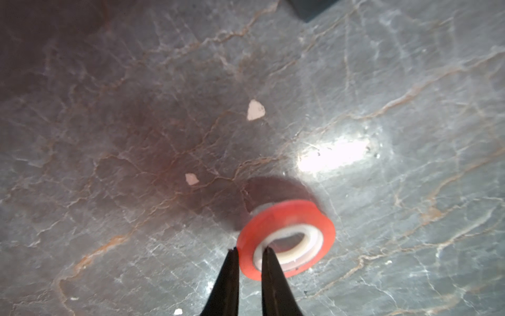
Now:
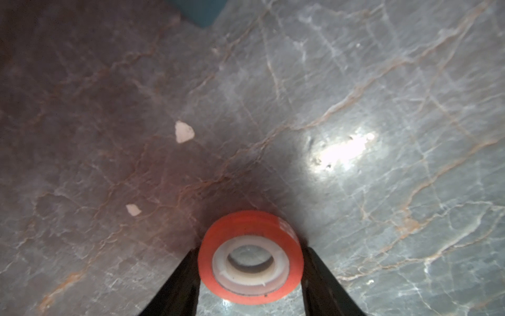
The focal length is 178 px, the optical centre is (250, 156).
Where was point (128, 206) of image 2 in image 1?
[187, 175]
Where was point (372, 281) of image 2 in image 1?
[390, 262]
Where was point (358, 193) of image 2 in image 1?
[396, 181]
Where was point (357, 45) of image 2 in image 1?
[423, 50]
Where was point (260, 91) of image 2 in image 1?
[332, 80]
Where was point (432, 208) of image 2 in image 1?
[454, 199]
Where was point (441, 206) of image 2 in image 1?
[462, 199]
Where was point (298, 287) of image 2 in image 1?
[325, 264]
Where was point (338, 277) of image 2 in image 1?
[361, 256]
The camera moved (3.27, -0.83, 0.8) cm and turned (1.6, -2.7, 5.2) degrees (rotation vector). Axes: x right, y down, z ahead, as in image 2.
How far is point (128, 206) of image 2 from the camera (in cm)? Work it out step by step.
Match in image 1: (187, 175)
Lens distortion: small
Corrected for the turn = (187, 175) rotated by (-1.6, 2.7, -5.2) degrees = (198, 185)
Shift in x = 198 - 128 = 70 px
Pixels from centre = 198 - 250 = -52 px
Depth = (focal length · move right - pixels from centre · move ahead) / shift = (178 · 3.27 - (-52) · 0.8) / 70 = (582.06 - (-41.6)) / 70 = 623.66 / 70 = 8.9 cm
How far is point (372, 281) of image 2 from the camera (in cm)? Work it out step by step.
Match in image 1: (390, 262)
Lens distortion: small, but non-square pixels can throw off triangulation
Depth by eye ≈ 10.2 cm
